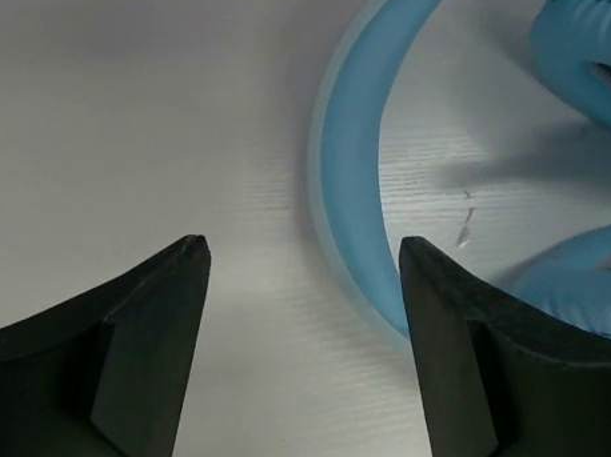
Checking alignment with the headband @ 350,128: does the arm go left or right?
Right.
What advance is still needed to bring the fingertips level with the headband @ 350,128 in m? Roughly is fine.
0.06 metres.
